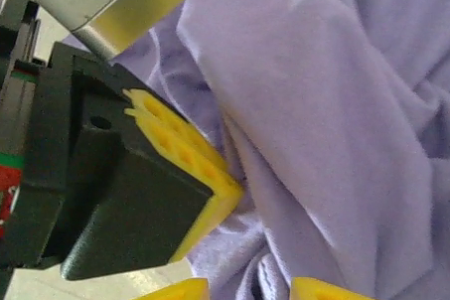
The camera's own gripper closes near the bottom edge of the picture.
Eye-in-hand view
Checking alignment with the lavender fabric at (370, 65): does the arm go left or right?
(A) left (B) right
(B) right
Along the gripper's pointing direction, would the lavender fabric lie beyond a 19 cm advance?
(A) Yes (B) No
(B) No
What vertical offset, in the gripper frame, lies between the lavender fabric and the gripper's approach axis?
(A) down: 3.6 cm (B) up: 3.6 cm
(B) up: 3.6 cm
